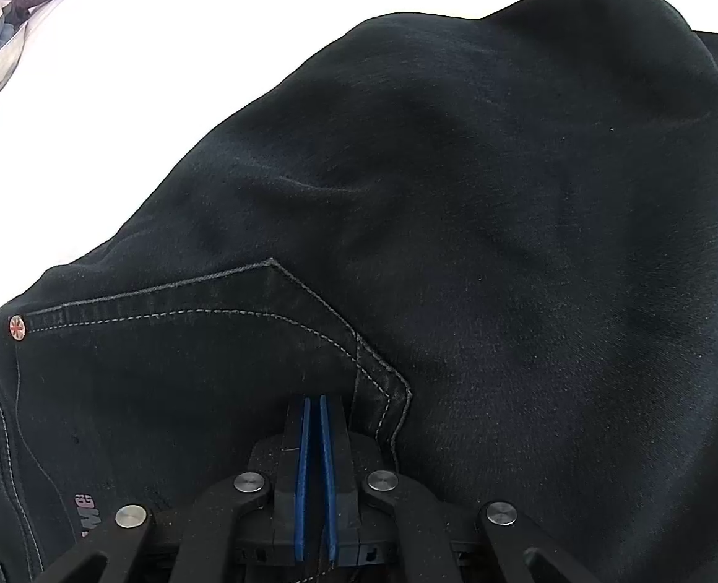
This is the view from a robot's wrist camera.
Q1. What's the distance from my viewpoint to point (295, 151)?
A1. Roughly 0.166 m.

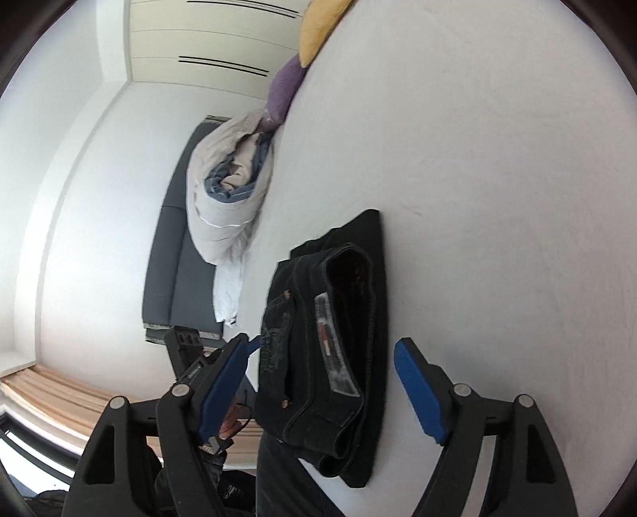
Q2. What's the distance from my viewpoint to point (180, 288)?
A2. Roughly 1.607 m.

